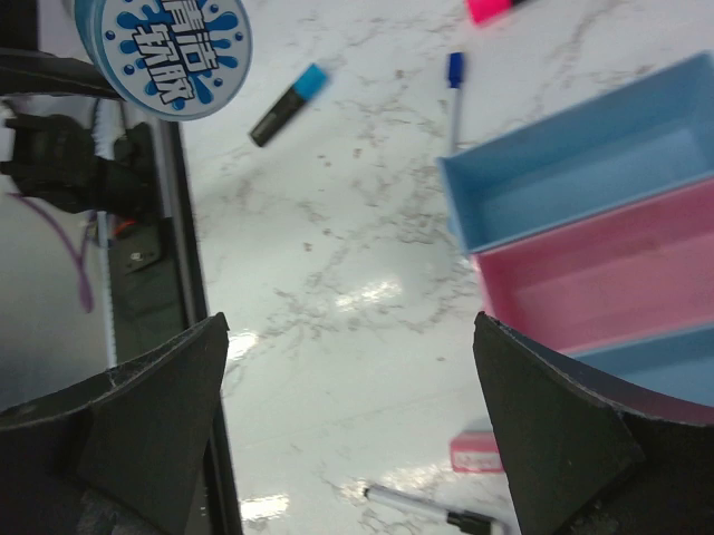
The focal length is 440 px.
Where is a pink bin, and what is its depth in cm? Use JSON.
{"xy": [618, 275], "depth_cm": 31.0}
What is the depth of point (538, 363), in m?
0.101
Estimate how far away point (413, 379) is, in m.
0.367
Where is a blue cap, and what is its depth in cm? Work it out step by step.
Pixel: (314, 78)
Opposite edges: (299, 95), (321, 70)
Apparent size = sqrt((321 - 299)^2 + (95 - 70)^2) = 33 px
True size ≈ 3.4 cm
Distance = focal length * true size / apparent size = 440 * 3.4 / 33 = 45.3 cm
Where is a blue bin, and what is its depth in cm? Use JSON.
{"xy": [633, 144], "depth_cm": 32.0}
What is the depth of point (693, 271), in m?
0.291
